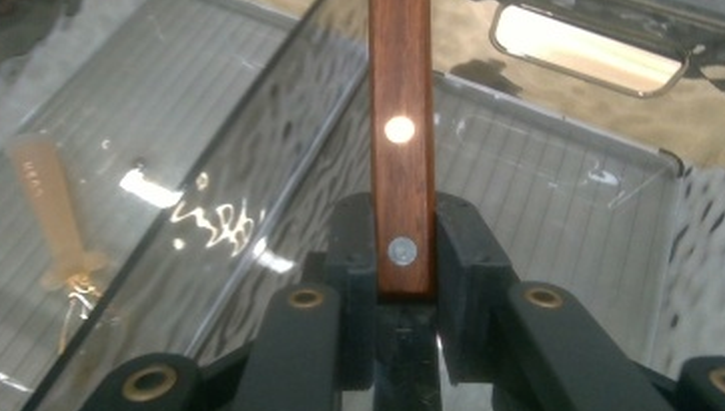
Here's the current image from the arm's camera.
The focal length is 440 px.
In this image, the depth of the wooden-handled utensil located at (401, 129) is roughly 8.9 cm.
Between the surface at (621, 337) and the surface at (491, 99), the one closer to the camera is the surface at (621, 337).
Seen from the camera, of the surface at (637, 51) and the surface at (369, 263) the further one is the surface at (637, 51).
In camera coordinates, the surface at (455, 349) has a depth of 7.7 cm.
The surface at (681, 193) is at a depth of 21.5 cm.
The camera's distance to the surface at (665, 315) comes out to 18.7 cm.
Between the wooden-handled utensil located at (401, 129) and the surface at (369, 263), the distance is 3.0 cm.
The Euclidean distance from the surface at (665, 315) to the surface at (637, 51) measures 11.7 cm.
